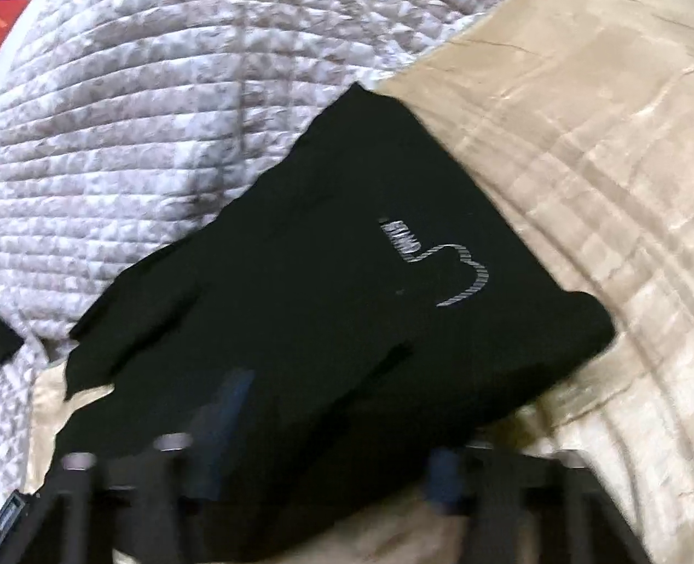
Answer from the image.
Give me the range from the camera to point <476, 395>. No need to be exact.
94 mm
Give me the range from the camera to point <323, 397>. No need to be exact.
124 mm
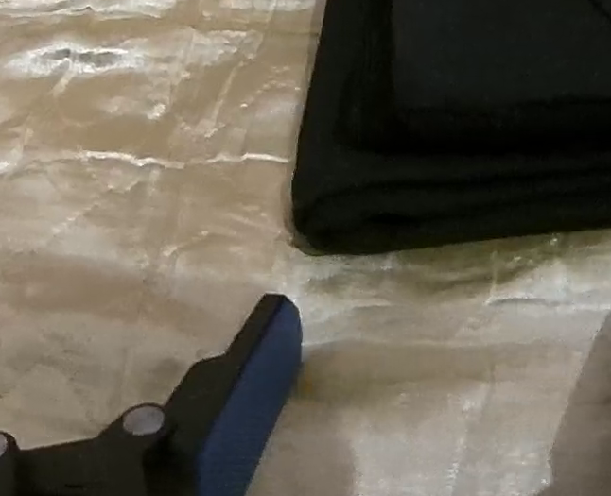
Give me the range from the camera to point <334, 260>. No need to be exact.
133 mm
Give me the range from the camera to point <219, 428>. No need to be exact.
86 mm
